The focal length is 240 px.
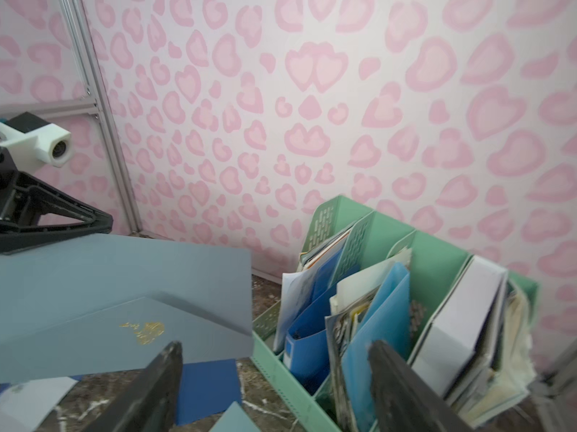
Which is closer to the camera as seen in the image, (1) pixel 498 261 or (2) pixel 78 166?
(1) pixel 498 261

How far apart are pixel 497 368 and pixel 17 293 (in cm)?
43.9

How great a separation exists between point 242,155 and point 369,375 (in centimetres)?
48.9

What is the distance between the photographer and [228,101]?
21.83 inches

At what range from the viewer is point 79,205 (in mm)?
224

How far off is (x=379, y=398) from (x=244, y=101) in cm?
56.1

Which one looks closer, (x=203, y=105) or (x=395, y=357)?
(x=395, y=357)

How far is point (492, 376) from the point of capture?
25.4cm

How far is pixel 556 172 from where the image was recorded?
0.421 metres

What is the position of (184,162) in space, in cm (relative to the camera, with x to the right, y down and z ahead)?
(-29.4, -14.1, 66.6)

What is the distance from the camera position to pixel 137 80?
23.84 inches

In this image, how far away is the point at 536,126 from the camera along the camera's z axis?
0.407 metres

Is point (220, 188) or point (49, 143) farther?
point (220, 188)

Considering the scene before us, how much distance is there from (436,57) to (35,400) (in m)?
0.885

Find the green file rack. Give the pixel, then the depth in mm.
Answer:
(280, 369), 415 mm

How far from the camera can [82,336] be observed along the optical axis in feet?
0.590

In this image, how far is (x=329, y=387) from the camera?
0.404 meters

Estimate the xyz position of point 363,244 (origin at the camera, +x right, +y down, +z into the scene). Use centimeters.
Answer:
(15.6, 5.6, 51.8)
